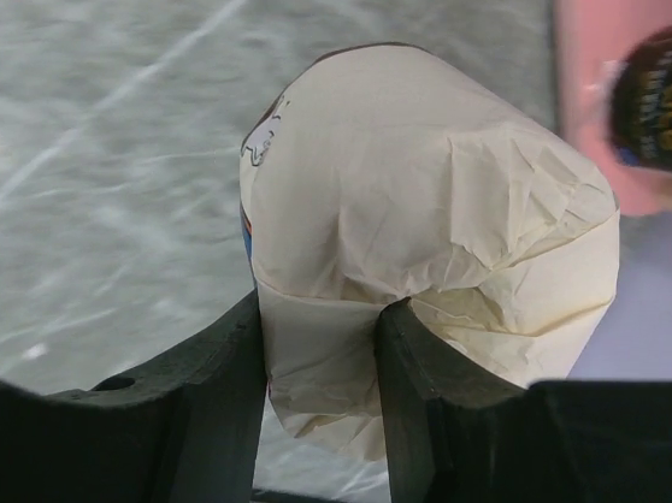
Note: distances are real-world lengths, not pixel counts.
Please give distance of point (618, 81) from point (296, 203). Tell me briefly. Somewhere around 0.301 m.
camera to point (296, 469) distance pls
Tell me briefly. Around 0.408 m.
How far away does point (296, 203) sit from the point where this was shot? Tell me briefly. Depth: 0.120 m.
What's the camera's distance to point (630, 373)? Tell me briefly. Roughly 0.456 m.
Which one is closer up, point (334, 193) or point (618, 81)? Tell me briefly. Point (334, 193) is the nearer one.
What depth does the camera see point (417, 78) at? Tell me briefly. 0.128 m.
Is point (347, 173) out past 0.05 m from the camera? (Y/N) Y.
